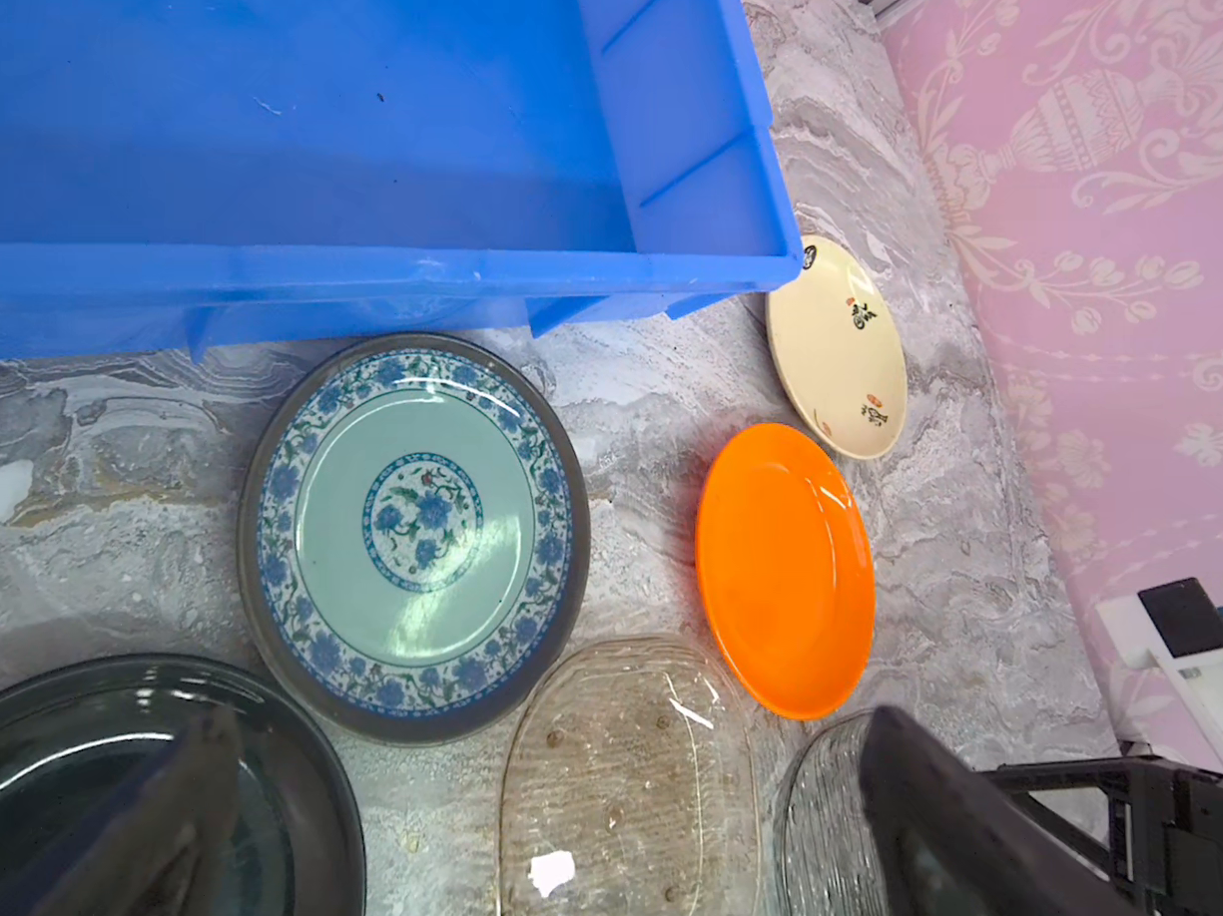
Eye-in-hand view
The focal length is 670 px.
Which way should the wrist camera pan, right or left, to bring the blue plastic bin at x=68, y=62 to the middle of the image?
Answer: Left.
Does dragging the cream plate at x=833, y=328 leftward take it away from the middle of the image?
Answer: No.
